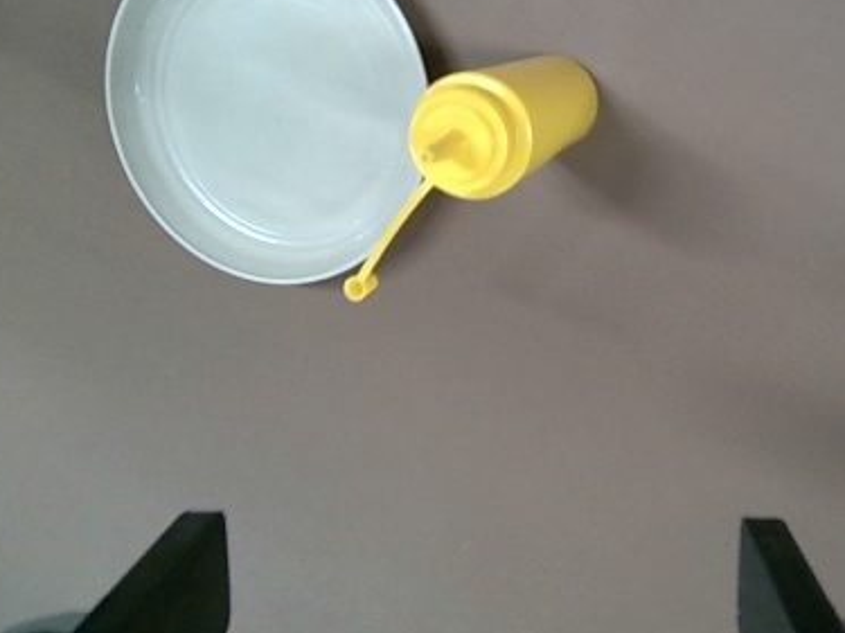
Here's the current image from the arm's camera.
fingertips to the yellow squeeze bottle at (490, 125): 0.17 m
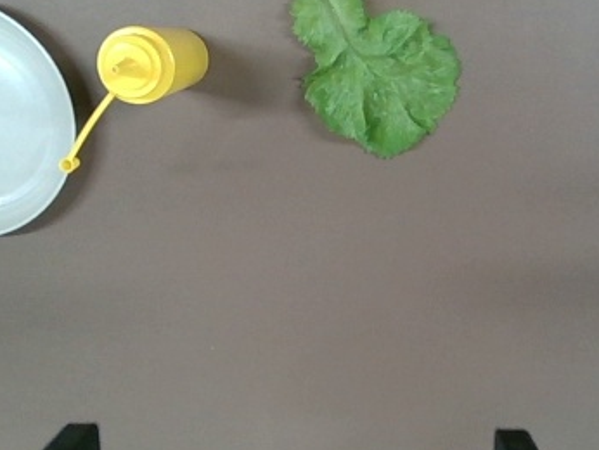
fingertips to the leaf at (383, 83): 0.41 m
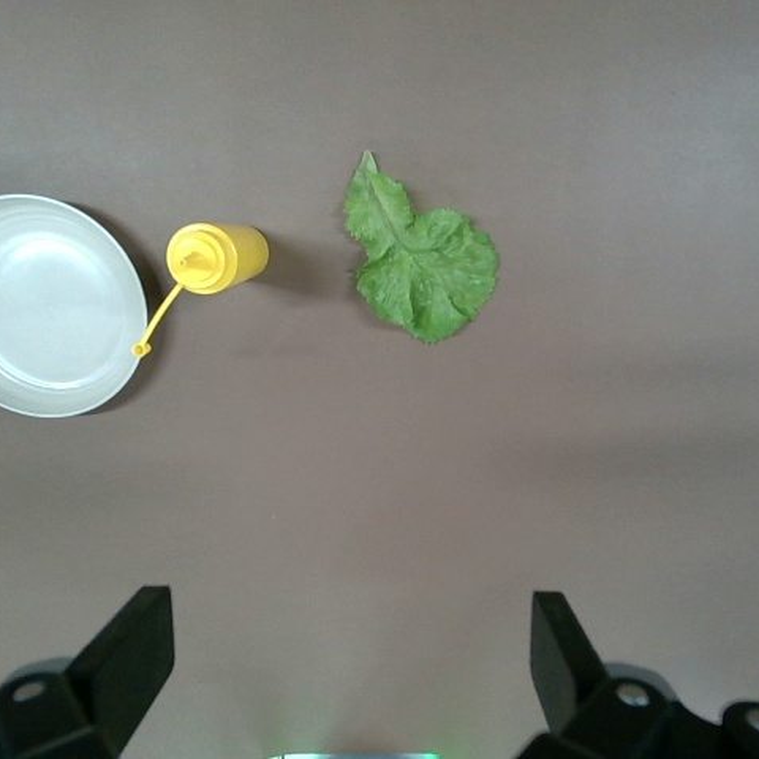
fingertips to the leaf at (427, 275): 0.41 m
